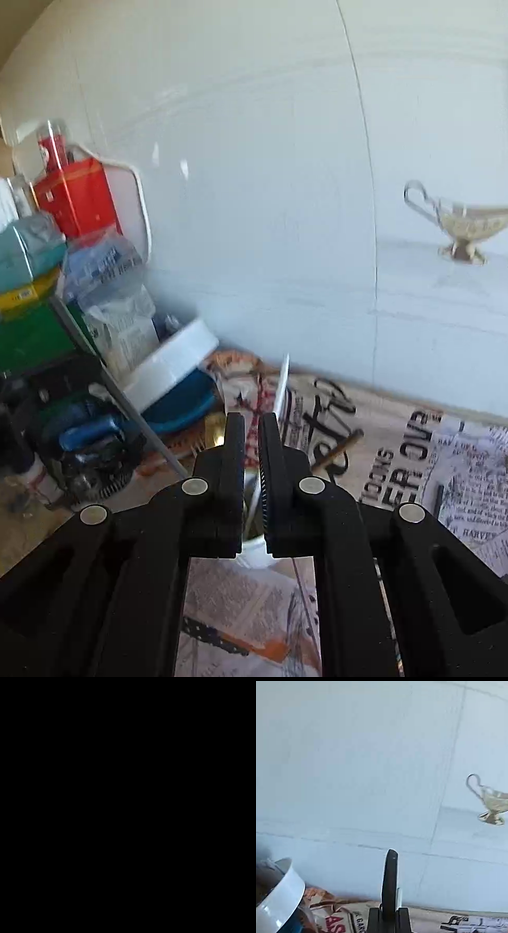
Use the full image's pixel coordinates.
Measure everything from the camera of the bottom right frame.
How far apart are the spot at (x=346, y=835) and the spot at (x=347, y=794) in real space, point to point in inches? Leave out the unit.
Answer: 2.9
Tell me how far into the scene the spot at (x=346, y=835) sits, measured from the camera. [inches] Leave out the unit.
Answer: 16.3
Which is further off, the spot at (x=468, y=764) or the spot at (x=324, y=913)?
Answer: spot at (x=324, y=913)
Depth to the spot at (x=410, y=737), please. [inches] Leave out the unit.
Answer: 14.0
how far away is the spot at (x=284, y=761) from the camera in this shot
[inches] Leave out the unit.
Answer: 14.6
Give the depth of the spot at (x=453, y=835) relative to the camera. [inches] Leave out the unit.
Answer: 16.0
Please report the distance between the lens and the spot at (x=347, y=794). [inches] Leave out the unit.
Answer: 15.3
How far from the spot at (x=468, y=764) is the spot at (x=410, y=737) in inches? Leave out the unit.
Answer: 3.9
